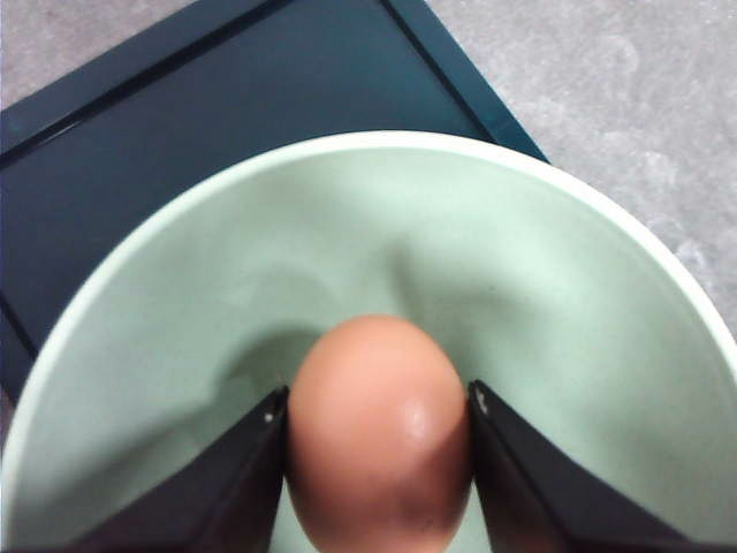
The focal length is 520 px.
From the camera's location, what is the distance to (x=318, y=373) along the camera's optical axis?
0.356ft

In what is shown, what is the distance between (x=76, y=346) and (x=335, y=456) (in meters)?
0.051

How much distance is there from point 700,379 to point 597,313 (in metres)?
0.023

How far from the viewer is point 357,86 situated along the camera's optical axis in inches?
6.47

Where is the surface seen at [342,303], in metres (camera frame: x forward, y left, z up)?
(0.141, 0.011, -0.008)

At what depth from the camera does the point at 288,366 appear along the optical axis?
0.142 meters

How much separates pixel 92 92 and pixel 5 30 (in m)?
0.043

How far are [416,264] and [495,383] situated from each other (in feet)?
0.132

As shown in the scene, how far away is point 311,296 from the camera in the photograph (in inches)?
5.36

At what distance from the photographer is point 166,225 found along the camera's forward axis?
9.7cm

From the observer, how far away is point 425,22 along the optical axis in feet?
0.540

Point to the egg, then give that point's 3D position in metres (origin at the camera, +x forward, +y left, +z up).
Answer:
[380,431], at (0.098, 0.001, -0.029)

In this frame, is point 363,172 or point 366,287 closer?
point 363,172

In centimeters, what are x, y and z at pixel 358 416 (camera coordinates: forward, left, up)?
(10.0, 0.5, -2.7)

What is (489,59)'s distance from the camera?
0.170 meters

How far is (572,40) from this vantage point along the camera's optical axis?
0.572ft

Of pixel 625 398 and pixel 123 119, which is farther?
pixel 123 119

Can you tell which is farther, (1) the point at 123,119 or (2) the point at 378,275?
(1) the point at 123,119
